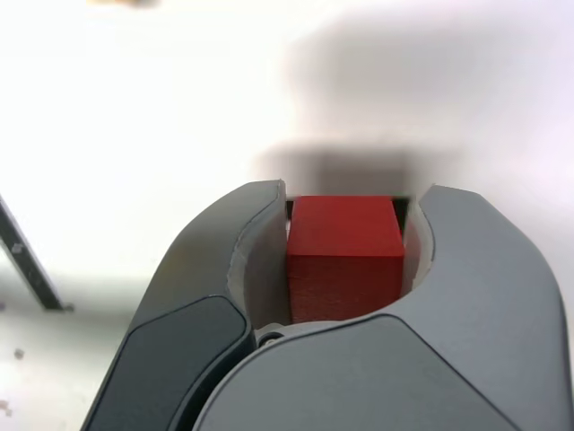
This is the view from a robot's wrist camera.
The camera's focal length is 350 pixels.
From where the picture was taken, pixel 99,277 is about 0.27 meters away.
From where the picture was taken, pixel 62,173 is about 0.22 meters away.
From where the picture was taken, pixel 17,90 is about 0.19 meters away.
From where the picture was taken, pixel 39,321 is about 0.30 meters away.
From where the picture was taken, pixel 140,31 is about 0.17 meters away.
